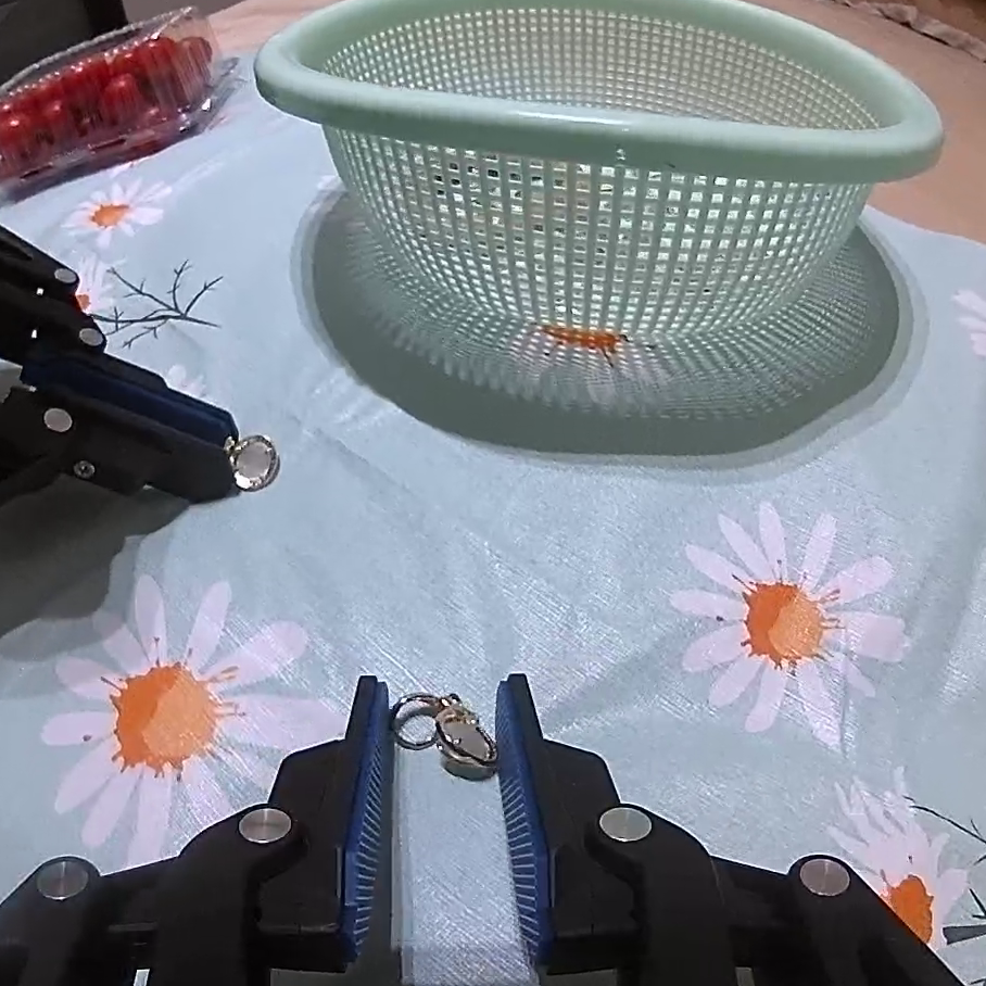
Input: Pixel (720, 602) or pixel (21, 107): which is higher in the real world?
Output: pixel (21, 107)
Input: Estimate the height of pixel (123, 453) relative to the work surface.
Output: 0.6 inches
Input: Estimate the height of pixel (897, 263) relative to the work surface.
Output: 0.7 inches
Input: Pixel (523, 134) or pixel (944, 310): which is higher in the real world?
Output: pixel (523, 134)
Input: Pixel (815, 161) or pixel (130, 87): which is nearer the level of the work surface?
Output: pixel (130, 87)
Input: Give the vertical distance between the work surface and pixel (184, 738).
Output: 0.0 inches
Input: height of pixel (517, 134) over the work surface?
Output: 3.0 inches
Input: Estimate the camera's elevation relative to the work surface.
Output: 4.7 inches
